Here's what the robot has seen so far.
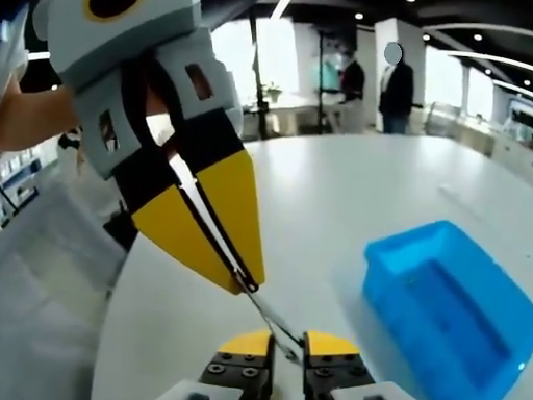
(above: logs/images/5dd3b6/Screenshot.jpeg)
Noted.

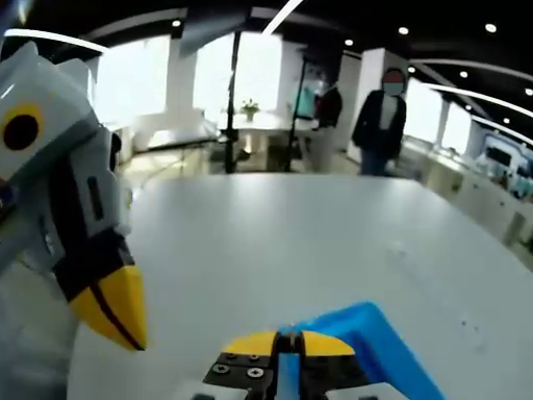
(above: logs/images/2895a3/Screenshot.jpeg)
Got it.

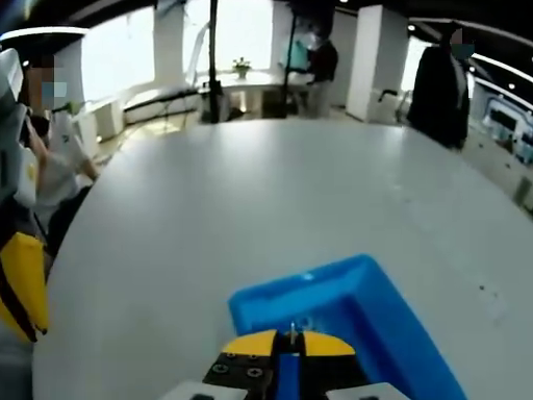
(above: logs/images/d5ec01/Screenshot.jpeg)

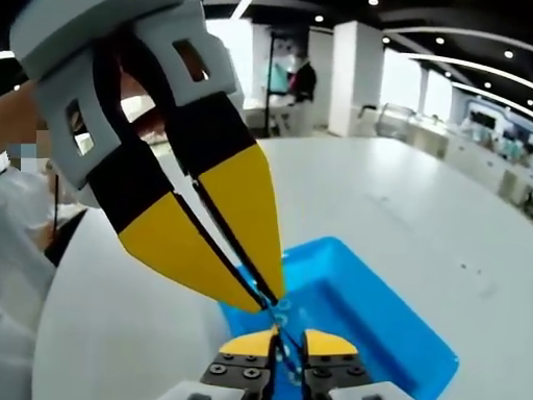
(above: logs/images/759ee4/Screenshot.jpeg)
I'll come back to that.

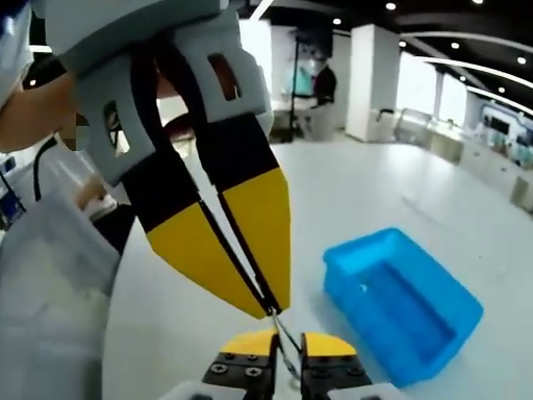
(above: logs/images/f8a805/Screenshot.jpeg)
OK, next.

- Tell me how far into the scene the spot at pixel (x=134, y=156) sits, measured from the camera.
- 7.3 cm
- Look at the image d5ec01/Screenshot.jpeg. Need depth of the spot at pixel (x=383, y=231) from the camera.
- 28.2 cm
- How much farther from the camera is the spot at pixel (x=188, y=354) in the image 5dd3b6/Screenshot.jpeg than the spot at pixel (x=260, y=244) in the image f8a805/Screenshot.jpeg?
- 7.3 cm
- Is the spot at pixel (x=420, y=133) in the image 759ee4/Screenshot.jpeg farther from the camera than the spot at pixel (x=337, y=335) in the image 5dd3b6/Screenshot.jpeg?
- Yes
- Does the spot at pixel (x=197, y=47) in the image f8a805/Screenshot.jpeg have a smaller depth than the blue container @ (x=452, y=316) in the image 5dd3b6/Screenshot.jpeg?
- Yes
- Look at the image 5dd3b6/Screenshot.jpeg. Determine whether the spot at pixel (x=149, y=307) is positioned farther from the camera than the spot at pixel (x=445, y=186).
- No
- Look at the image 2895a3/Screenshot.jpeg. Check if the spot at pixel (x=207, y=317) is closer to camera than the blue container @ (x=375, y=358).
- No
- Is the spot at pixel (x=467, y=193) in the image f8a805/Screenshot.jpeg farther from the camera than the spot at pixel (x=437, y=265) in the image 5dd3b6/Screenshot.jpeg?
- Yes
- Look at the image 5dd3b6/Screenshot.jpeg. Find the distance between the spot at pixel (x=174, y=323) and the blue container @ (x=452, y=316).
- 28.6 cm
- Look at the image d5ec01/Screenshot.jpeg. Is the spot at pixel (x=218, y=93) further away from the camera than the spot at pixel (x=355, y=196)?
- Yes
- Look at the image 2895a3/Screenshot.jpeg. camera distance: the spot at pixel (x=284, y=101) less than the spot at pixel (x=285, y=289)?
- No
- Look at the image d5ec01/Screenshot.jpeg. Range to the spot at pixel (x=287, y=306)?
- 17.0 cm
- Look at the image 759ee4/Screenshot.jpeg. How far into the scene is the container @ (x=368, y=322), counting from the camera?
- 17.0 cm
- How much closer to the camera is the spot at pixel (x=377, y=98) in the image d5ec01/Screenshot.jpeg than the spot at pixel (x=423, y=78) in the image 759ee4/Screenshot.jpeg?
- 48.6 cm
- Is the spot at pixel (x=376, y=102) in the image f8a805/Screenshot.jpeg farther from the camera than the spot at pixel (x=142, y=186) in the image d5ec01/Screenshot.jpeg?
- Yes
